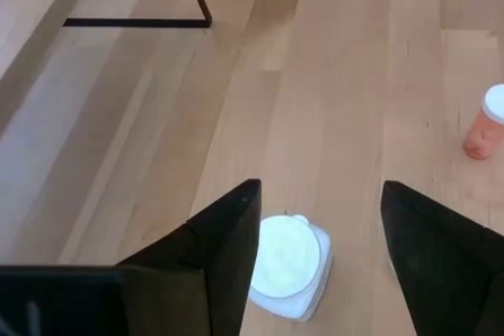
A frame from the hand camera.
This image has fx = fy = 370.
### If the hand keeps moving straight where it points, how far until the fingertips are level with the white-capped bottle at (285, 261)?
5.1cm.

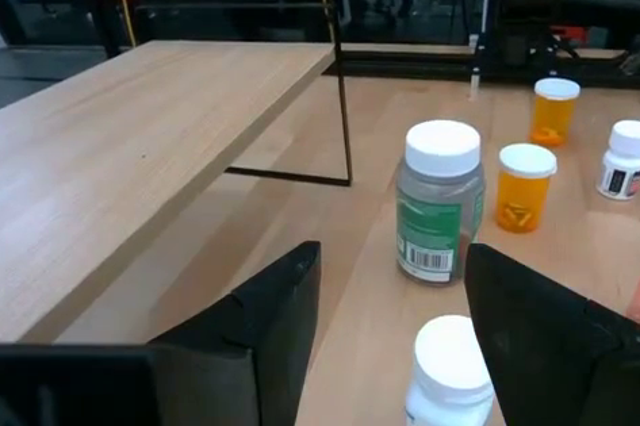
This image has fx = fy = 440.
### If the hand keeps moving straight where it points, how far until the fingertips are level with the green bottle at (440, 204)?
18.5cm.

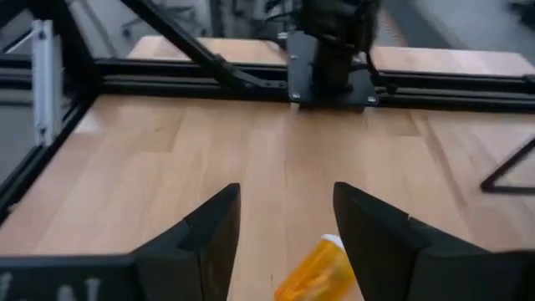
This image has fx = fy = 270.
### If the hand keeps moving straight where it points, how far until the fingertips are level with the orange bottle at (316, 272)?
7.1cm.

